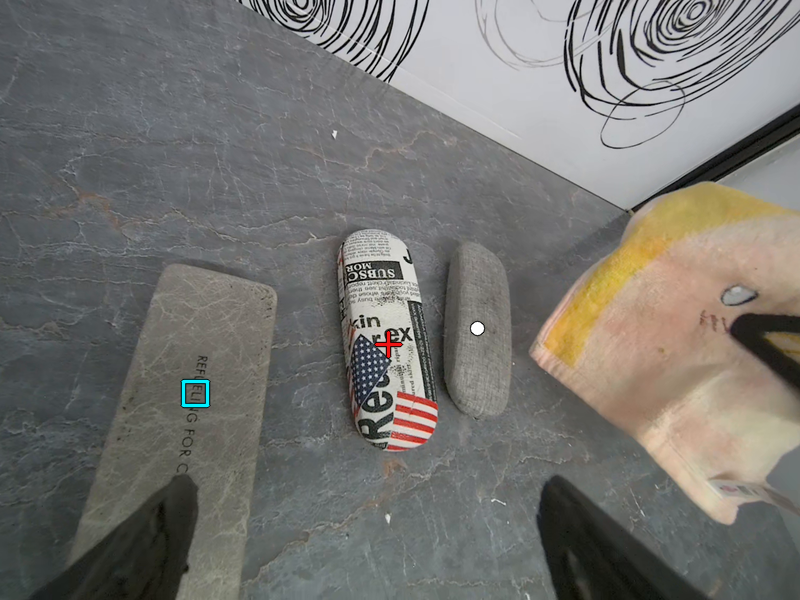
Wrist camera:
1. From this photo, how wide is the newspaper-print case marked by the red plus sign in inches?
2.4 in
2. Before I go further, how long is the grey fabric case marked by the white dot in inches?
6.2 in
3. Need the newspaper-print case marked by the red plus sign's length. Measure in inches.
6.2 in
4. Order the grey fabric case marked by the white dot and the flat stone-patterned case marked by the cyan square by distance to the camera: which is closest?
The flat stone-patterned case
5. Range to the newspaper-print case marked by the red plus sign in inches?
9.9 in
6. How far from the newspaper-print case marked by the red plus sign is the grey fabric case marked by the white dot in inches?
3.7 in
